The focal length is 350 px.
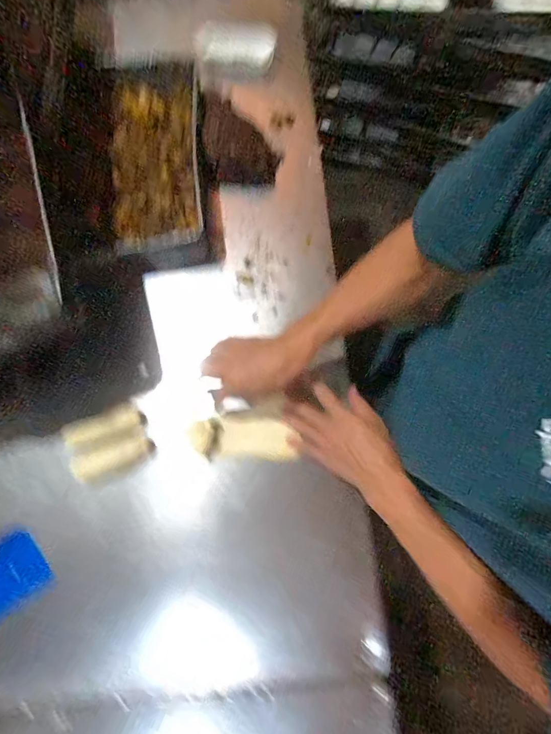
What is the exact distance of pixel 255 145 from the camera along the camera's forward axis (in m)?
0.60

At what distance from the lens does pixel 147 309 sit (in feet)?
1.83

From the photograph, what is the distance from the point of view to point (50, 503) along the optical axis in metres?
0.48

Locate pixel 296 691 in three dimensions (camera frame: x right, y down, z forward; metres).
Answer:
(0.026, 0.415, 0.450)

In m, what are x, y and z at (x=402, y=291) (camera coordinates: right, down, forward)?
(0.138, -0.082, 0.381)

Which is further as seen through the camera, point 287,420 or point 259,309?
point 259,309

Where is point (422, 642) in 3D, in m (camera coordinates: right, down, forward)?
(0.187, 0.352, 0.448)

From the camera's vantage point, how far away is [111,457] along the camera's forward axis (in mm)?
487

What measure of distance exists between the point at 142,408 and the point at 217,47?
0.69 meters

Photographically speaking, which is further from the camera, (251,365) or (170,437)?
(170,437)

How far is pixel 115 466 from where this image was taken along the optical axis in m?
0.48

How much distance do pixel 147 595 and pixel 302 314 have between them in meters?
0.46

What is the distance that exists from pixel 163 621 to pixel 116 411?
0.945 ft

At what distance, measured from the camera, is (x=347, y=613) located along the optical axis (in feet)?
1.55

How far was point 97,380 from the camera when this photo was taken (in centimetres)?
51.3

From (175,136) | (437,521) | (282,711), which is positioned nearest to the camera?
(437,521)

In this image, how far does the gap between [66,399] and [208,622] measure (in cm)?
35.9

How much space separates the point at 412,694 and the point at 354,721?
3.14 inches

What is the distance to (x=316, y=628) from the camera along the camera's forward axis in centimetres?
47.1

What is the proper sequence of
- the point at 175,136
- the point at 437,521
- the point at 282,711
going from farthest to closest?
the point at 175,136
the point at 282,711
the point at 437,521

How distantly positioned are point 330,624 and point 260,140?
29.71 inches

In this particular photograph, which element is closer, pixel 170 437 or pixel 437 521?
pixel 437 521

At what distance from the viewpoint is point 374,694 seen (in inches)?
17.45
